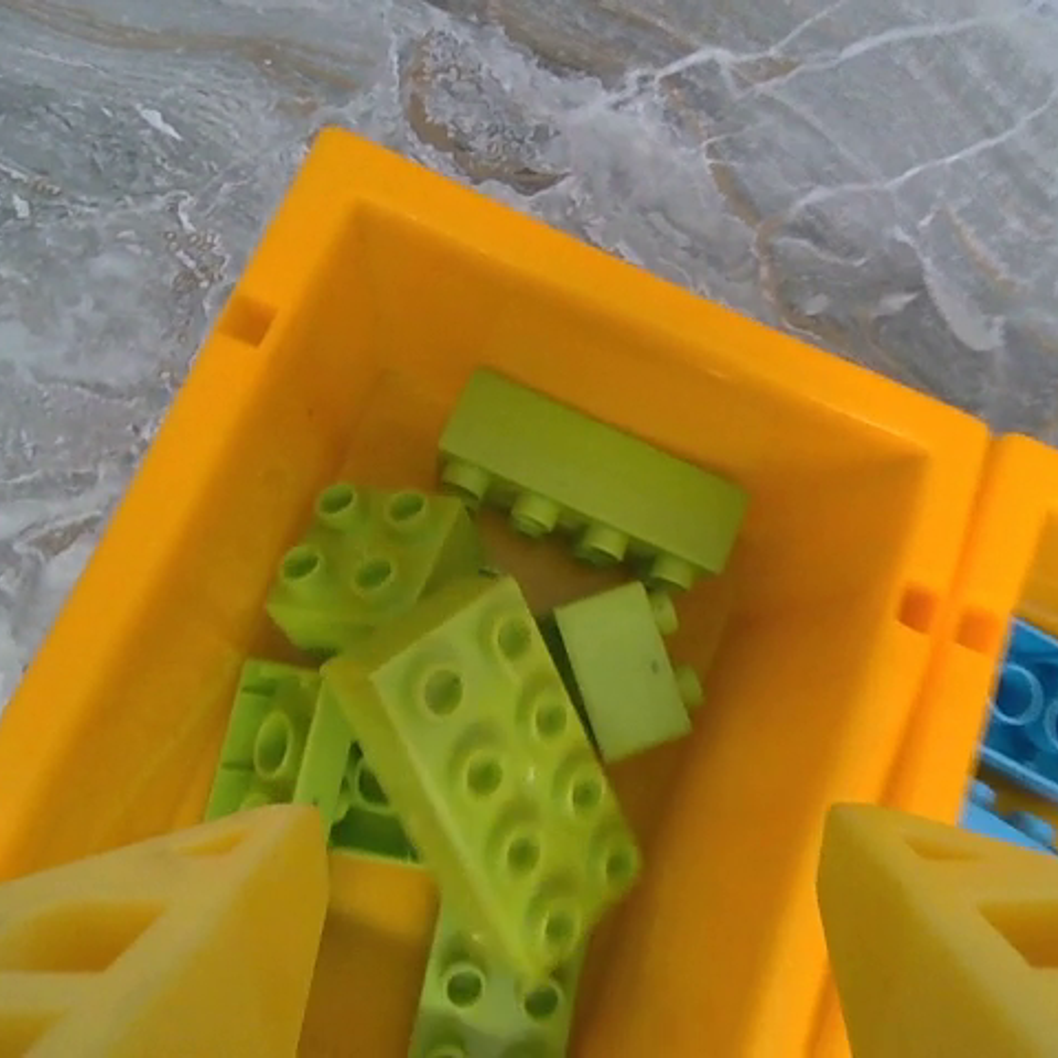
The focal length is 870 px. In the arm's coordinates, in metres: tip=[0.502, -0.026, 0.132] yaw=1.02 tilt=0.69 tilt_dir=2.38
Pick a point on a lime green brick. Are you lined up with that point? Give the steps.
Lime green brick: at (452, 699)
Where the gripper would land if it went straight down: (516, 810)
Gap right in the picture ≈ -0.012 m
Gap up in the picture ≈ 0.018 m
Picture right, in the arm's axes = (cos(yaw), sin(yaw)) = (cos(1.02), sin(1.02)) = (0.523, 0.852)
Picture up, in the arm's axes = (-sin(yaw), cos(yaw)) = (-0.852, 0.523)
Move = gap right × picture right + gap up × picture up = -0.012 × (0.523, 0.852) + 0.018 × (-0.852, 0.523) = (-0.022, -0.001) m
Goal = tip + move = (0.502, -0.026) + (-0.022, -0.001) = (0.480, -0.027) m
Distance to move = √((-0.022)² + (-0.001)²) = 0.022 m
Lined up (within 0.02 m)? 0.022 ≥ 0.02, so no
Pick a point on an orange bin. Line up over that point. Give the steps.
Orange bin: at (389, 281)
Where the gripper would land if it went straight down: (516, 810)
Gap right in the picture ≈ -0.025 m
Gap up in the picture ≈ 0.090 m
Picture right, in the arm's axes = (cos(yaw), sin(yaw)) = (cos(1.02), sin(1.02)) = (0.523, 0.852)
Picture up, in the arm's axes = (-sin(yaw), cos(yaw)) = (-0.852, 0.523)
Move = gap right × picture right + gap up × picture up = -0.025 × (0.523, 0.852) + 0.090 × (-0.852, 0.523) = (-0.090, 0.026) m
Goal = tip + move = (0.502, -0.026) + (-0.090, 0.026) = (0.412, 0.000) m
Distance to move = √((-0.090)² + 0.026²) = 0.094 m
Already lined up (within 0.02 m)? 0.094 ≥ 0.02, so no
